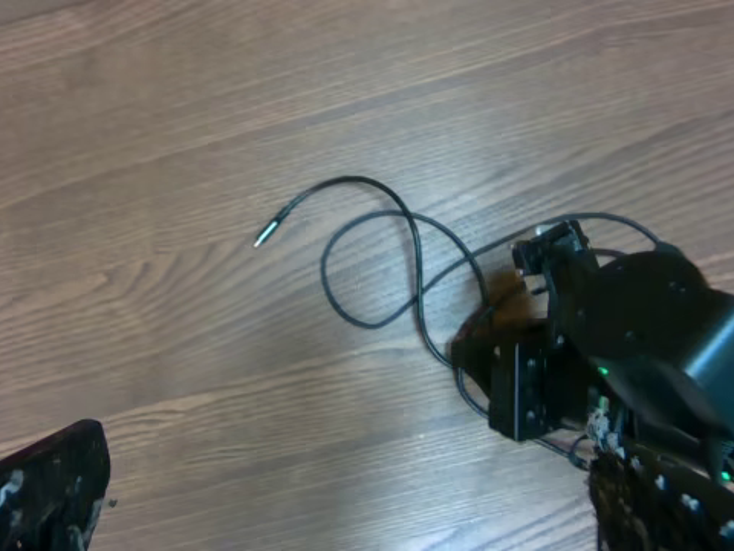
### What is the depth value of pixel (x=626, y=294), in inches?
The estimated depth of pixel (x=626, y=294) from the camera is 8.6 inches.

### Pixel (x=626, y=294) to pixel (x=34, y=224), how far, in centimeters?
A straight line from pixel (x=626, y=294) to pixel (x=34, y=224) would be 47.3 centimeters long.

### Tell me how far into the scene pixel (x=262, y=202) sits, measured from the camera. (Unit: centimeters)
The range from the camera to pixel (x=262, y=202) is 43.9 centimeters.

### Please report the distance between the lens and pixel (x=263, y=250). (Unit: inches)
The range from the camera to pixel (x=263, y=250) is 17.1 inches.

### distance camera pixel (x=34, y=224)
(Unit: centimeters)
Measured from the camera, pixel (x=34, y=224) is 44.0 centimeters away.

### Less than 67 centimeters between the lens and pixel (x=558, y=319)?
Yes

